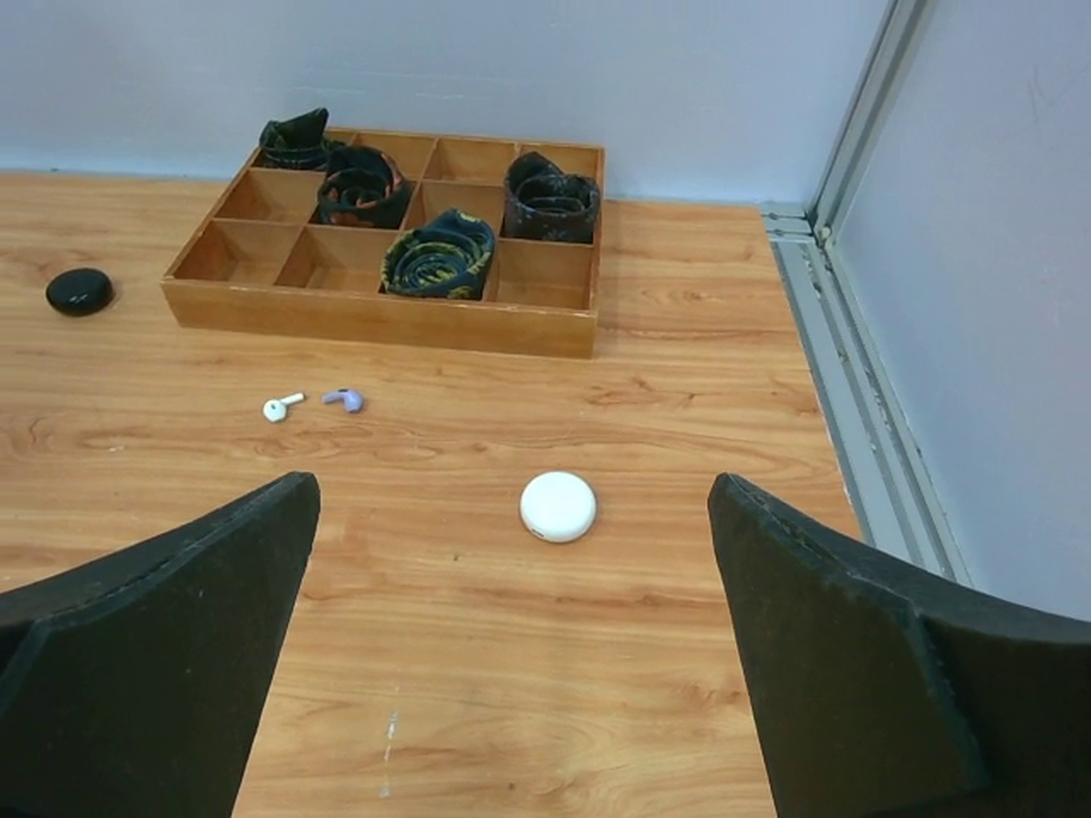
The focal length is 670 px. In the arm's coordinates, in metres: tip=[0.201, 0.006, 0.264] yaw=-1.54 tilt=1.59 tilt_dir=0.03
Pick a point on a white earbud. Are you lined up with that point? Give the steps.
White earbud: at (275, 409)
Where the gripper would land if lowered vertically: (510, 772)
Gap right in the picture: about -0.180 m
Gap up in the picture: about 0.237 m
Picture right, in the arm's axes = (cos(yaw), sin(yaw)) = (cos(-1.54), sin(-1.54)) = (0.031, -1.000)
Picture up, in the arm's axes = (-sin(yaw), cos(yaw)) = (1.000, 0.031)
Move = gap right * picture right + gap up * picture up = -0.180 * (0.031, -1.000) + 0.237 * (1.000, 0.031) = (0.231, 0.187) m
Target = tip + move = (0.201, 0.006) + (0.231, 0.187) = (0.432, 0.193) m
Length of the move = sqrt(0.231^2 + 0.187^2) = 0.297 m
Lined up (within 0.02 m)? 0.297 >= 0.02, so no
